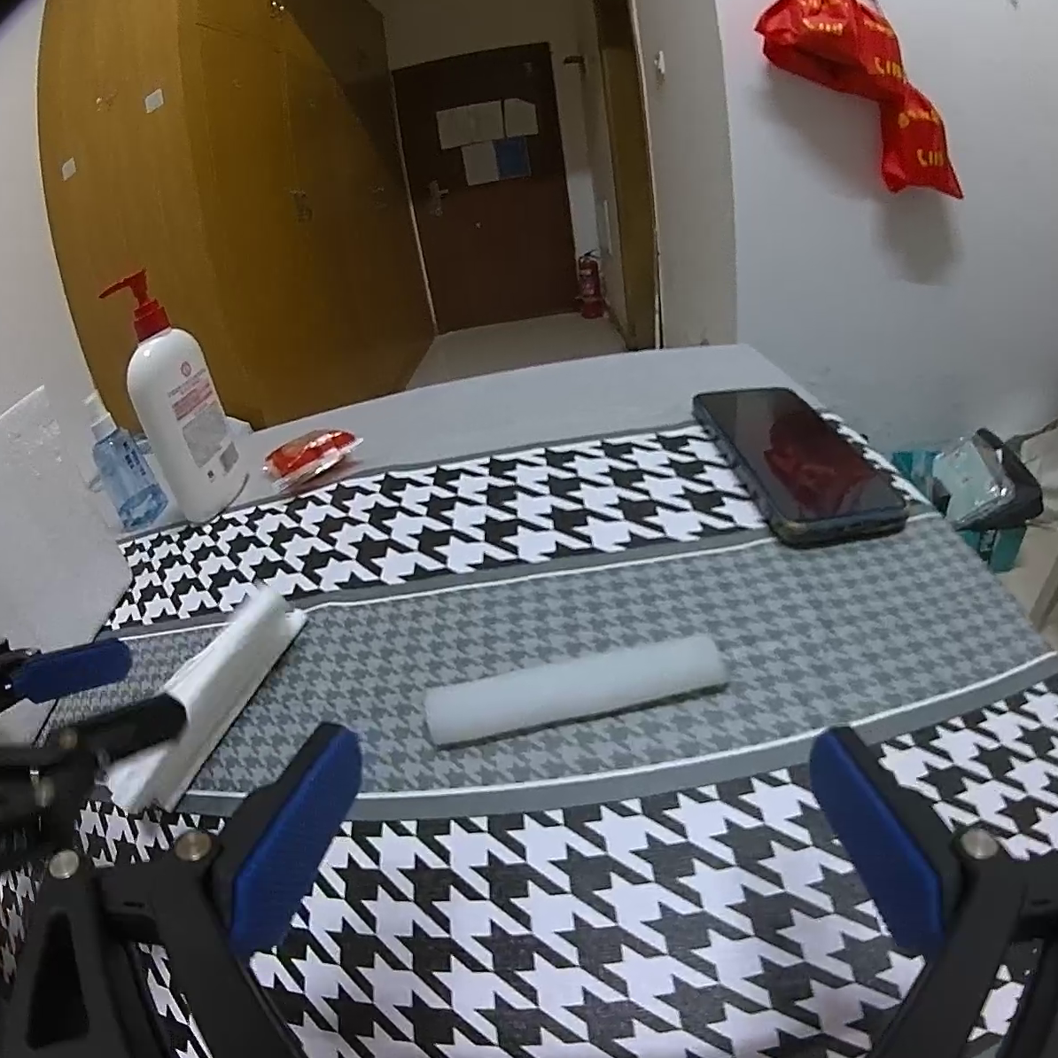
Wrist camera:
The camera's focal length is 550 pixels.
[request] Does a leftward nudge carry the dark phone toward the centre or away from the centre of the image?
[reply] toward the centre
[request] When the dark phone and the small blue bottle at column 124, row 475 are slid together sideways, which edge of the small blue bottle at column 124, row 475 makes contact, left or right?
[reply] right
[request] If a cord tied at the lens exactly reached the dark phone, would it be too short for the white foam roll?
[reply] no
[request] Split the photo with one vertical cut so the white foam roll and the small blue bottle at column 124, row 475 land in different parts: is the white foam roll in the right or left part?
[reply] right
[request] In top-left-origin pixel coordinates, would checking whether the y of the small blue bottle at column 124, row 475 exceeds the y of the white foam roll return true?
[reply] no
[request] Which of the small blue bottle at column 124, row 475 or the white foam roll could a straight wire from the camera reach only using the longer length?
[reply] the small blue bottle
